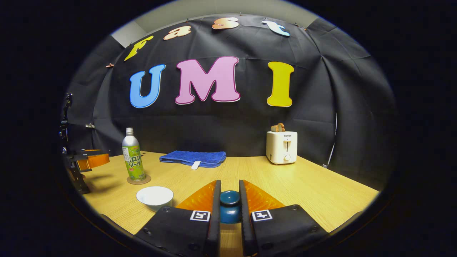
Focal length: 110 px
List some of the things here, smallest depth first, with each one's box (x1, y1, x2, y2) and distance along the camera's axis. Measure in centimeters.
- white toaster: [266, 131, 297, 164], 47.6 cm
- blue towel: [159, 151, 226, 168], 55.3 cm
- pink letter M: [175, 56, 240, 105], 55.3 cm
- blue letter U: [130, 64, 166, 108], 57.4 cm
- yellow letter I: [267, 62, 294, 107], 58.3 cm

